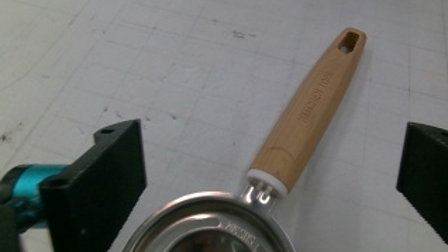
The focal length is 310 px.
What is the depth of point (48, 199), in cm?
6.4
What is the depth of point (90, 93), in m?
0.177
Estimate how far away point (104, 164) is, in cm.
7.8
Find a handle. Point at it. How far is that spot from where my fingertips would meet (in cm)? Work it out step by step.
Where the fingertips would meet: at (267, 140), depth ~ 11.4 cm
Handle: at (289, 145), depth ~ 14.2 cm
Forward = object depth - fingertip depth = 14.2 - 11.4 = 2.8 cm
Right of the fingertips ~ 1.3 cm
Down from the fingertips ~ 0.5 cm
Distance = sqrt(forward**2 + right**2 + down**2) = sqrt(2.8**2 + 1.3**2 + 0.5**2) = 3.1 cm
